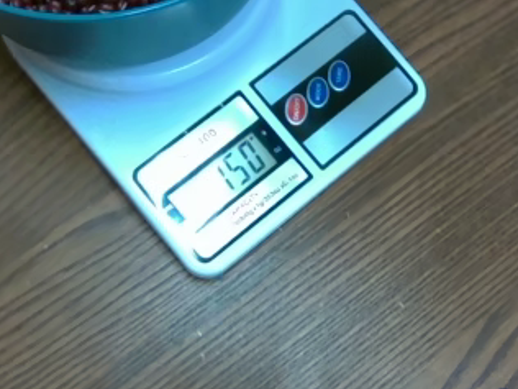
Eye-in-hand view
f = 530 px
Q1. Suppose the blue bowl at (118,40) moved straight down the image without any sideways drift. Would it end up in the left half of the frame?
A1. Yes

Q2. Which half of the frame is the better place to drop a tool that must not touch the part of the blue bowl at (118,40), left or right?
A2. Right

